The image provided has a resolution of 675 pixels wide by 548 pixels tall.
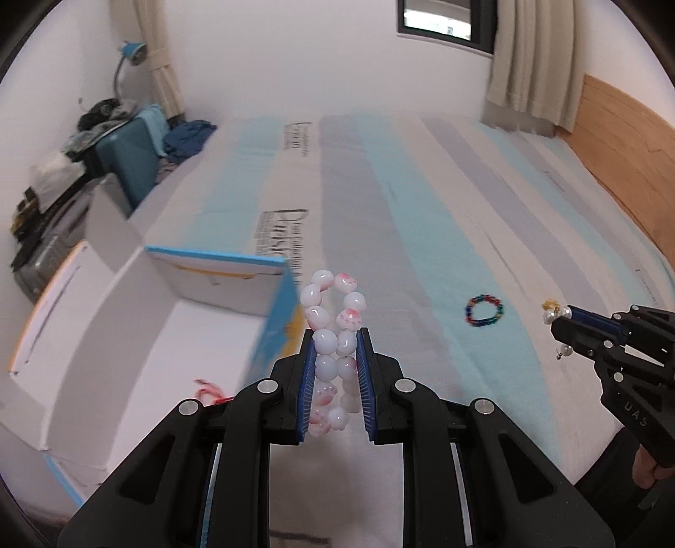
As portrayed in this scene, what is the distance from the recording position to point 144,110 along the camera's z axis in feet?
2.148

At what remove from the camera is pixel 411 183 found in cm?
63.0

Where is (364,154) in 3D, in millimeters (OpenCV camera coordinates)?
(91, -388, 752)

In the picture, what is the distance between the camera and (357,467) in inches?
8.80

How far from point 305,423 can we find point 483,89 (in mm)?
1457

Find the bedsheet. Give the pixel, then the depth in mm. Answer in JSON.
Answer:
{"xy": [422, 219], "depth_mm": 522}

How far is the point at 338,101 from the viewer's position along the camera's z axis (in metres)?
0.945

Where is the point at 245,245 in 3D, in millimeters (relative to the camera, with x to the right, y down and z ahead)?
(-173, -62, 478)

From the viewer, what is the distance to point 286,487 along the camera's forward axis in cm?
20.7

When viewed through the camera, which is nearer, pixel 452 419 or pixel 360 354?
pixel 452 419

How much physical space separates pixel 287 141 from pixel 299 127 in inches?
4.26

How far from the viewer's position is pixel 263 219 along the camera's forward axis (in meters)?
0.538

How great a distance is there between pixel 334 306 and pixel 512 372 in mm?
314

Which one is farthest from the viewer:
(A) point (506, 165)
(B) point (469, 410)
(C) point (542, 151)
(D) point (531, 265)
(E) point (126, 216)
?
(C) point (542, 151)

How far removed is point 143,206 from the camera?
0.624 meters

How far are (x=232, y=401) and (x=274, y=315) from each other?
159mm

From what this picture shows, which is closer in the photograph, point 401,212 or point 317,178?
point 401,212

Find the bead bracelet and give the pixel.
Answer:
(333,337)

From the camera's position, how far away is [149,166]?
2.391 ft
